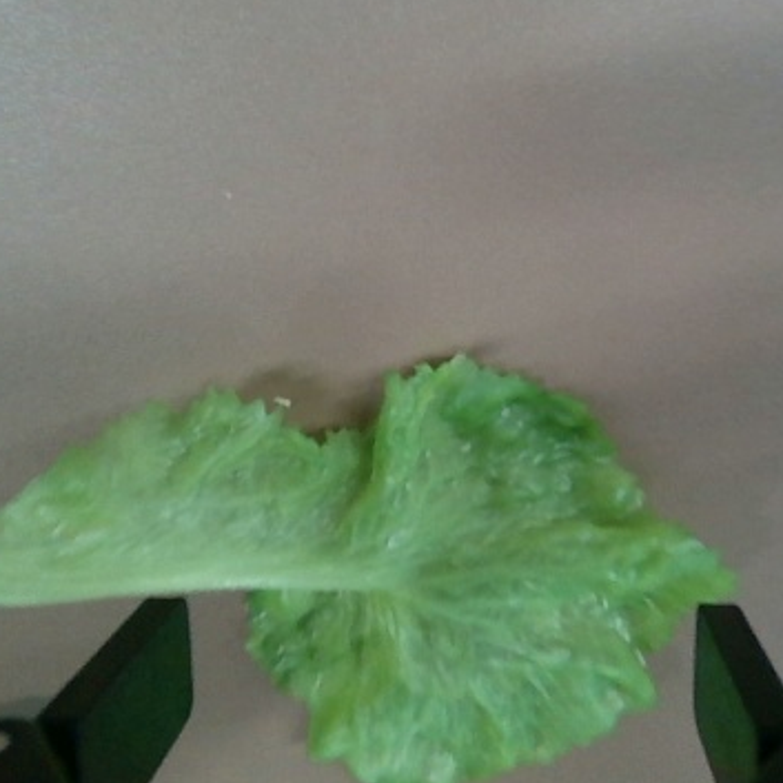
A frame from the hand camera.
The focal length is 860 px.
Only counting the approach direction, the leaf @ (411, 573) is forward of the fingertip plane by 3.3 cm.
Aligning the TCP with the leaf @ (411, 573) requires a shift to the left.
